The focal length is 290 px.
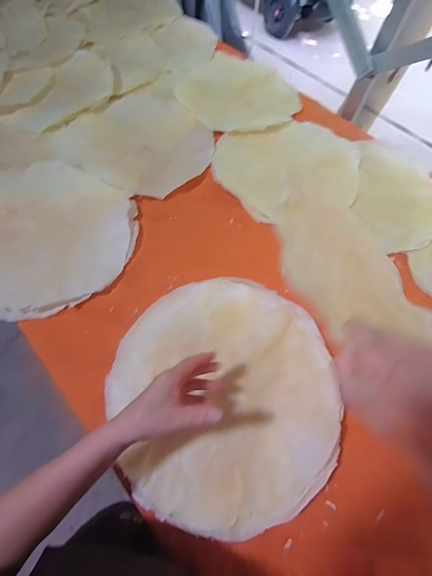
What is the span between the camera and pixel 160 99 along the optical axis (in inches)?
31.99

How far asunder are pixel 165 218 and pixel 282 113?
0.492 m

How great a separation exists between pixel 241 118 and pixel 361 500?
0.895m

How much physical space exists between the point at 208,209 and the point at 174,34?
2.539ft

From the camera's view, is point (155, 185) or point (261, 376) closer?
point (261, 376)

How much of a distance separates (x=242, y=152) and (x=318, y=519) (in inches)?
29.66

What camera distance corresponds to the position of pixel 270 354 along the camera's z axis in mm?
516

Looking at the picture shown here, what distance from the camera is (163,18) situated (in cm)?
104.8

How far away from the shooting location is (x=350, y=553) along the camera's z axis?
41.7 cm

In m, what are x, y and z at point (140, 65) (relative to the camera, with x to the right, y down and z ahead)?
(-0.227, -0.671, 0.878)

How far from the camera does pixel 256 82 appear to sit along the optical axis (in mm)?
881

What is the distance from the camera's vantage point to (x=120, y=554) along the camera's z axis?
0.366 meters

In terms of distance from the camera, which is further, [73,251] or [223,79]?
[223,79]

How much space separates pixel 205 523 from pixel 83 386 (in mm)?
280

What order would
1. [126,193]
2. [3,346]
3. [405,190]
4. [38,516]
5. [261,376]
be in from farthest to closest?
[3,346] > [405,190] > [126,193] > [261,376] > [38,516]

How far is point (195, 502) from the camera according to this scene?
0.409 meters

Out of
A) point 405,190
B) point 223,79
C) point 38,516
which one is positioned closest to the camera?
point 38,516

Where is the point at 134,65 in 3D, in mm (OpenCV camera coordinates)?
(-247, -672, 878)

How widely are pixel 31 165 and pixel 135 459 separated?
69.2cm

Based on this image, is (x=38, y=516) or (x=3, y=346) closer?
(x=38, y=516)

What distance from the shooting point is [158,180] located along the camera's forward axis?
69.2cm

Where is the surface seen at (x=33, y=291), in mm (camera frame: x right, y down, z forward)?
(-345, 7, 549)

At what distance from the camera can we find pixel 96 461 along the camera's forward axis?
305mm
